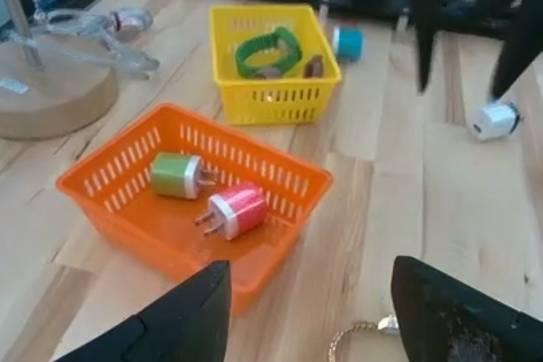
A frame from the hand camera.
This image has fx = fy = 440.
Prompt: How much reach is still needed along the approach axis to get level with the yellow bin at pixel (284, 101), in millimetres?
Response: 313 millimetres in the pointing direction.

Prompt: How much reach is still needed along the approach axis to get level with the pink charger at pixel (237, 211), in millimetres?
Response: 192 millimetres in the pointing direction.

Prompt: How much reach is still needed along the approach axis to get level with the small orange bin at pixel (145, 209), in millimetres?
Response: 219 millimetres in the pointing direction.

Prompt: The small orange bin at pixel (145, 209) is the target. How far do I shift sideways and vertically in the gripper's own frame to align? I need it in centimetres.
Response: Move the gripper 11.4 centimetres to the left and 6.8 centimetres down.

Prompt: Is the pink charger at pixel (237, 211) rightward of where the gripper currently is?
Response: No.

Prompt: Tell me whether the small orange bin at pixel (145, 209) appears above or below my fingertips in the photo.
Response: In the photo, the small orange bin at pixel (145, 209) is above the fingertips.

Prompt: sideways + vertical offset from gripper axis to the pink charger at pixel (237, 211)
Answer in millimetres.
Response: To center the pink charger at pixel (237, 211) on the tool axis, the gripper moves 39 millimetres to the left and 58 millimetres down.

